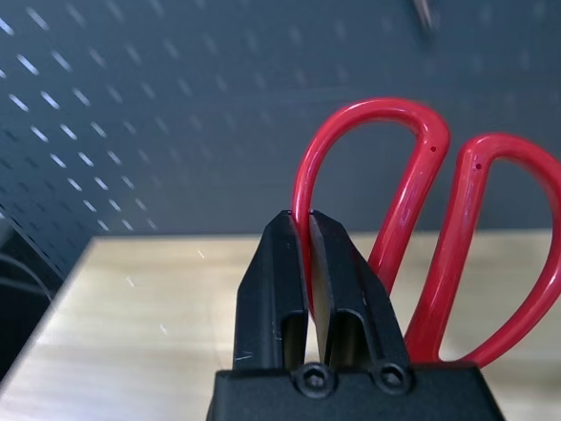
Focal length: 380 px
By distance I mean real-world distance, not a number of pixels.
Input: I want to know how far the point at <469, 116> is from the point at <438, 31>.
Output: 52 mm.
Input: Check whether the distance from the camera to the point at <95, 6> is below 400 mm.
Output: Yes.
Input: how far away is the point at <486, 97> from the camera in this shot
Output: 203 mm.
